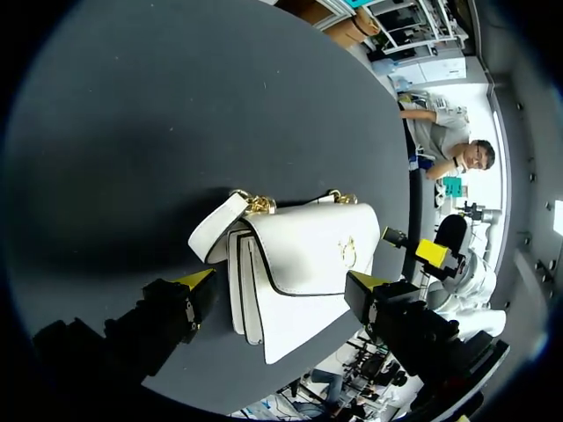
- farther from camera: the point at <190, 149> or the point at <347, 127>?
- The point at <347, 127>
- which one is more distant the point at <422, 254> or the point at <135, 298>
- The point at <422, 254>
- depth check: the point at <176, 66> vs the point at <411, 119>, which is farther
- The point at <411, 119>
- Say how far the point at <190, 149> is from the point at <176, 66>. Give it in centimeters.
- 9.0 centimeters
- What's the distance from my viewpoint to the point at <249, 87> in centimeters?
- 16.6 centimeters
